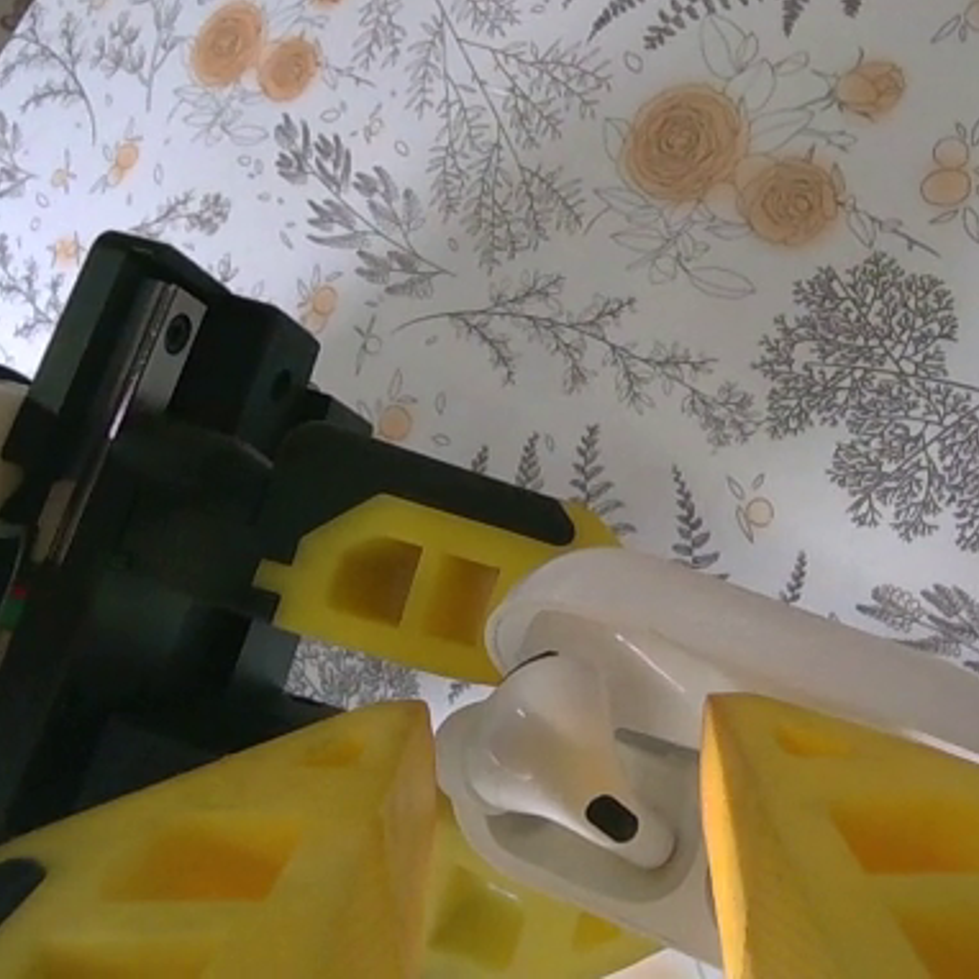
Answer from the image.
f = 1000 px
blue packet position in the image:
No blue packet in this image.
